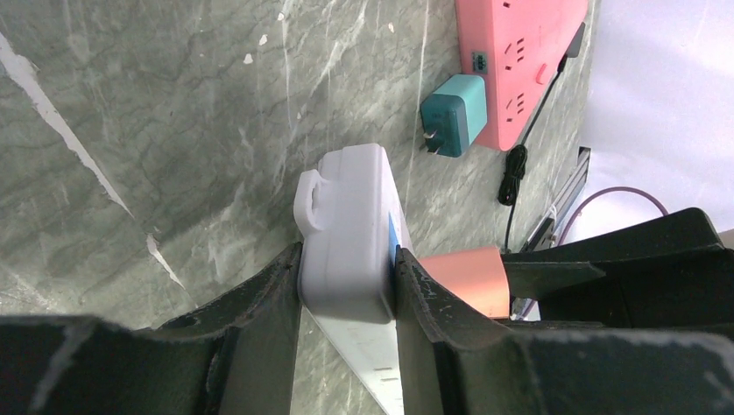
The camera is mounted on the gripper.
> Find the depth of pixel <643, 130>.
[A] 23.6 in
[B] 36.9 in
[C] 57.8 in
[A]
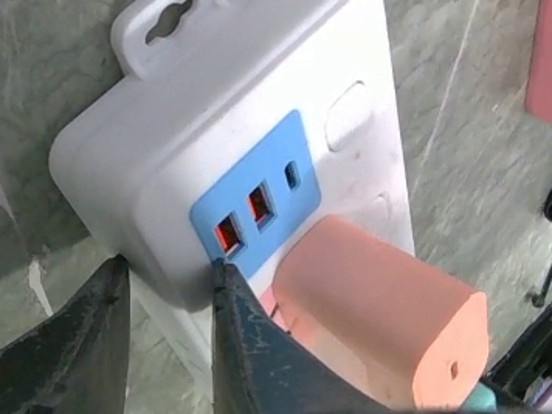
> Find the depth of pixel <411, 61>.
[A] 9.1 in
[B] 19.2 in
[A]
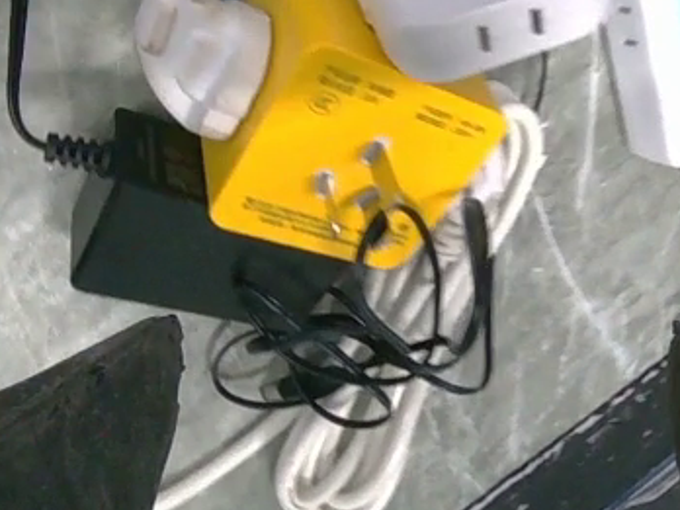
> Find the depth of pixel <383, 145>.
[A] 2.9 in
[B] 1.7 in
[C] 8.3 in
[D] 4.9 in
[C]
